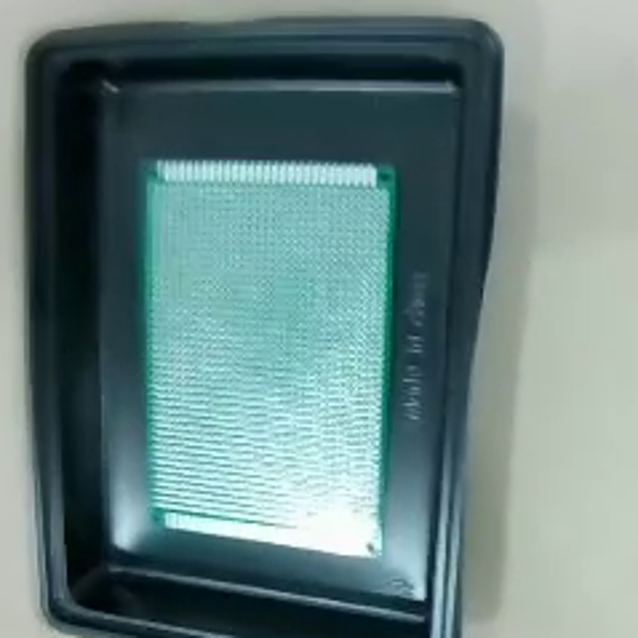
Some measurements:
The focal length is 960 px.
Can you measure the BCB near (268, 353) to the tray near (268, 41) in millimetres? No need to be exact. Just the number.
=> 95
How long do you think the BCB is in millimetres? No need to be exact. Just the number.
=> 120
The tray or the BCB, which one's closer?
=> tray
